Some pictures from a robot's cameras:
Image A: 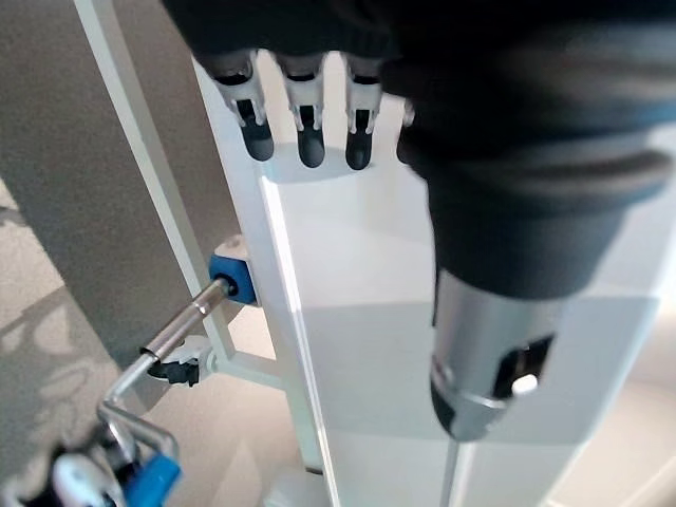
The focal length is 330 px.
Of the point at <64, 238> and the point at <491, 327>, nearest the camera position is the point at <491, 327>.
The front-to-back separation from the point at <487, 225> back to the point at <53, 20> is 376 millimetres.
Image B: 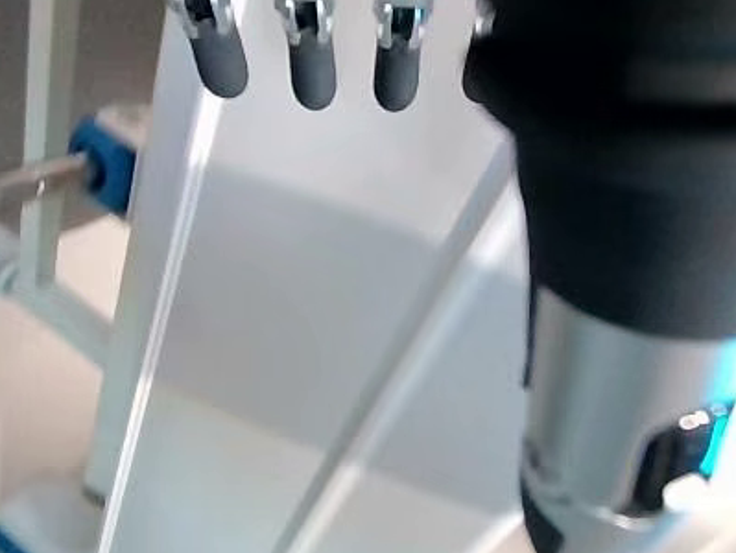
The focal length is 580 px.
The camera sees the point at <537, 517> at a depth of 95 millimetres.
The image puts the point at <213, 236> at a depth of 257 millimetres.
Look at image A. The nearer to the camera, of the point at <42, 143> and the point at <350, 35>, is the point at <350, 35>.
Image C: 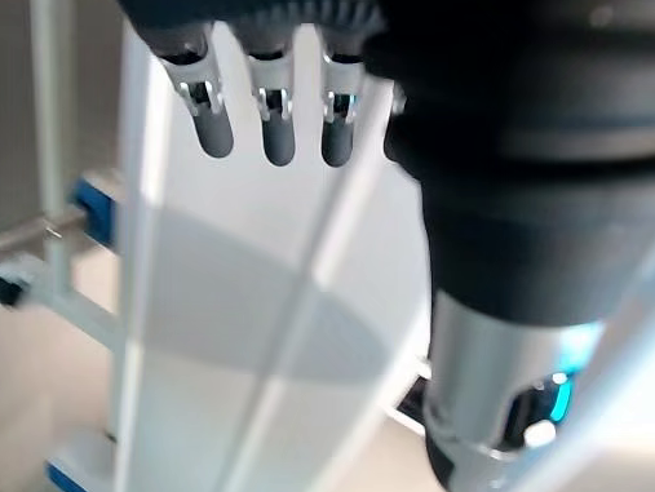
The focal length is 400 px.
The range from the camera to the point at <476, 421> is 78 millimetres.
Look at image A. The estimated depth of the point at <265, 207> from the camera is 216 millimetres.
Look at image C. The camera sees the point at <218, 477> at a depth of 306 millimetres.
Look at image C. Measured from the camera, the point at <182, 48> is 115 millimetres away.
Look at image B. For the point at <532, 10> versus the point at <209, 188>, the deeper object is the point at <209, 188>.
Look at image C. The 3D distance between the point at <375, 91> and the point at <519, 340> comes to 143 millimetres.
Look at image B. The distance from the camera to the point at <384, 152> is 205 millimetres.
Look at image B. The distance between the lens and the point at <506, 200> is 186 millimetres.
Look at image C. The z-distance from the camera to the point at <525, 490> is 210 millimetres.
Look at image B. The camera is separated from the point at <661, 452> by 76 millimetres.
